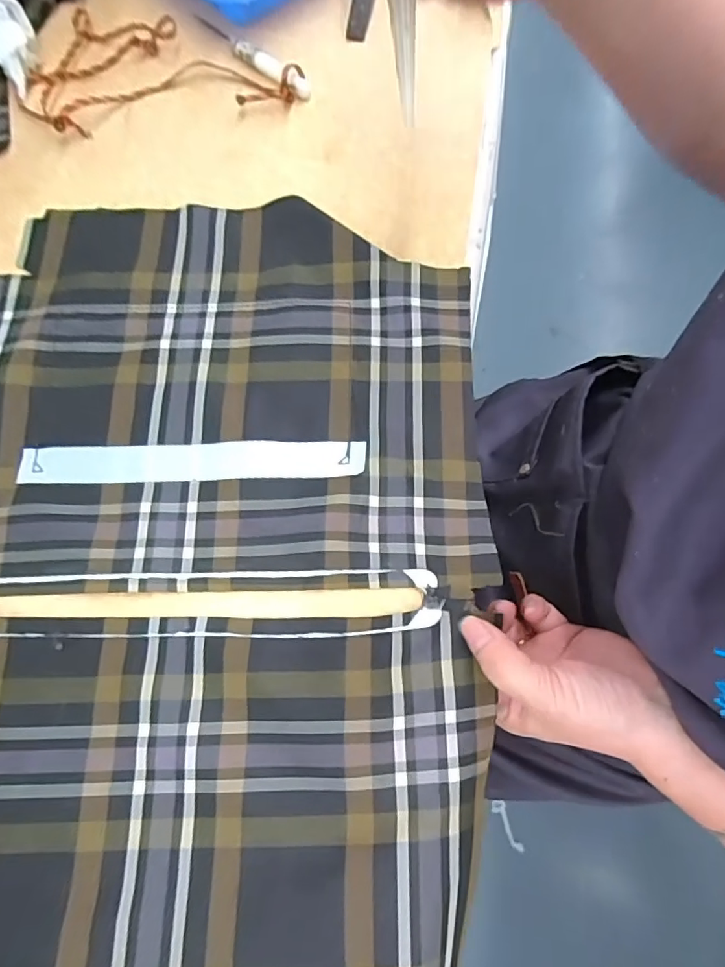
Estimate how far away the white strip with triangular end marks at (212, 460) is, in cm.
31.9
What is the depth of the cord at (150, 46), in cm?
39.8
